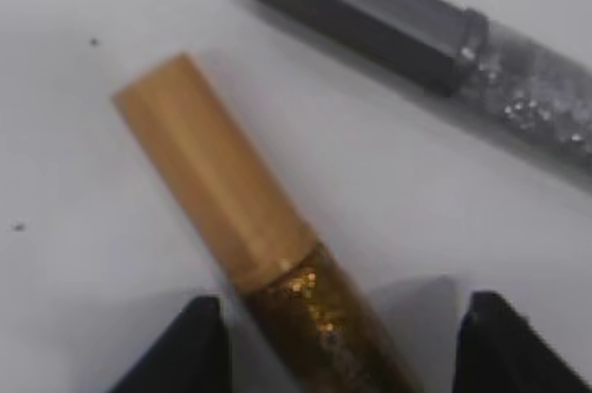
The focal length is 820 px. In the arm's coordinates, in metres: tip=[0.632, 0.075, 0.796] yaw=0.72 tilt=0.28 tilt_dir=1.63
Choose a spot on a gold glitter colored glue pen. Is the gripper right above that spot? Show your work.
Gold glitter colored glue pen: pixel (291, 296)
Going straight down, the gripper lands at: (338, 319)
Offset right in the picture ≈ -0.008 m
Offset up in the picture ≈ 0.007 m
Picture right, in the arm's axes = (cos(yaw), sin(yaw)) = (cos(0.72), sin(0.72)) = (0.752, 0.659)
Picture up, in the arm's axes = (-sin(yaw), cos(yaw)) = (-0.659, 0.752)
Move = offset right · picture right + offset up · picture up = -0.008 · (0.752, 0.659) + 0.007 · (-0.659, 0.752) = (-0.011, 0.000) m
Goal = tip + move = (0.632, 0.075) + (-0.011, 0.000) = (0.621, 0.075) m
Distance to move = √((-0.011)² + 0.000²) = 0.011 m
Lined up (within 0.02 m)? 0.011 < 0.02, so yes
